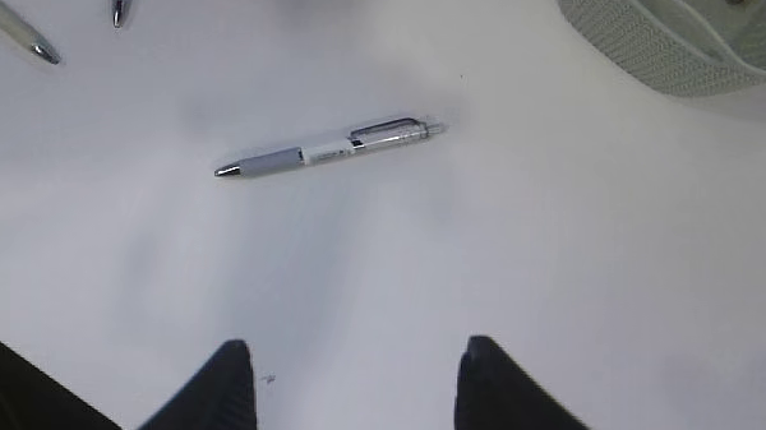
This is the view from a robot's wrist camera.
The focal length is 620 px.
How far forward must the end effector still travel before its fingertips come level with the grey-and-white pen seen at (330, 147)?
281mm or so.

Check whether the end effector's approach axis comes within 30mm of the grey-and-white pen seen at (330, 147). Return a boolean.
false

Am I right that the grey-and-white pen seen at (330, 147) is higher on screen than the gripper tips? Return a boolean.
True.

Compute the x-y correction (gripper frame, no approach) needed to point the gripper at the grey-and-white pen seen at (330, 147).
It's 10mm left and 46mm down.

